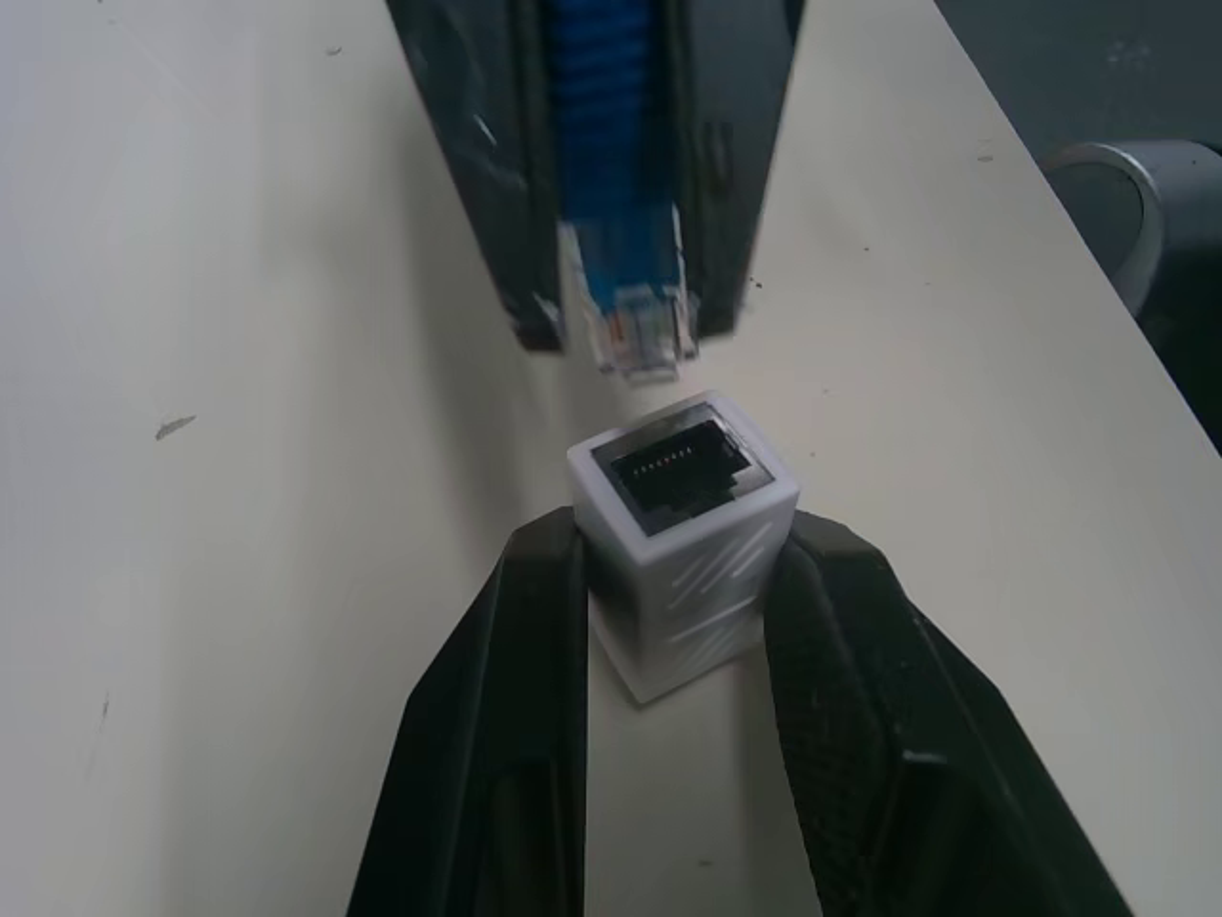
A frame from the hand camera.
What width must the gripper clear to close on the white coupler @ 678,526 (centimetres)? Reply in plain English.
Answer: The true width of the white coupler @ 678,526 is 2.3 cm.
